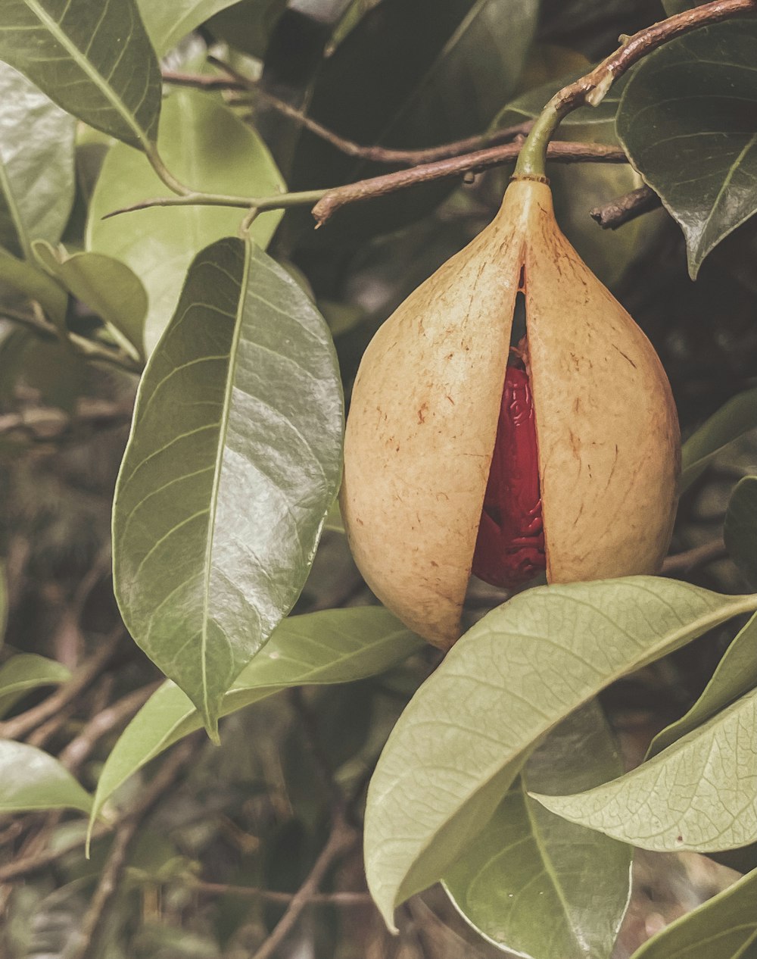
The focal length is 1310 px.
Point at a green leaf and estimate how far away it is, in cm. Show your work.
Position in the image: (224, 469)
Edges: (209, 730), (259, 251)
Apparent span = √((259 - 209)² + (730 - 251)²) = 482 px
True span ≈ 8.0 cm
Distance from the camera = focal length × true span / apparent span = 1310 × 8.0 / 482 = 21.7 cm
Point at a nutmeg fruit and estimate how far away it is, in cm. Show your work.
Position in the image: (464, 411)
Edges: (433, 641), (548, 189)
Apparent span = √((548 - 433)² + (641 - 189)²) = 466 px
True span ≈ 7.3 cm
Distance from the camera = focal length × true span / apparent span = 1310 × 7.3 / 466 = 20.5 cm
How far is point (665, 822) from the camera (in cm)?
19.0
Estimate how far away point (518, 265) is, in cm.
20.7
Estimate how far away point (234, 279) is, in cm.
23.0
